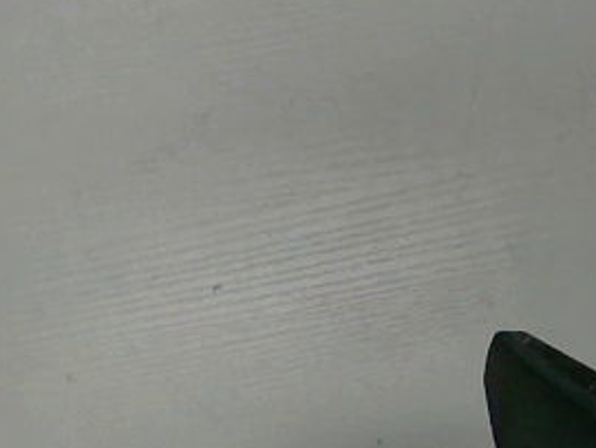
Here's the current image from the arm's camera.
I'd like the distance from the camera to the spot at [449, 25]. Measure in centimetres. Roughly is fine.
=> 37 centimetres
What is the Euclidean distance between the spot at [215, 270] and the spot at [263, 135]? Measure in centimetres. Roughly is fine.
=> 6 centimetres
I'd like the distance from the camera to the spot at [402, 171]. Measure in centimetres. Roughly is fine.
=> 36 centimetres
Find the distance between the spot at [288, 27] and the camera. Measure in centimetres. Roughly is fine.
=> 38 centimetres
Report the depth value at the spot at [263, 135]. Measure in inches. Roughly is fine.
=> 15 inches
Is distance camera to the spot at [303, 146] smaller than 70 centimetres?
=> yes
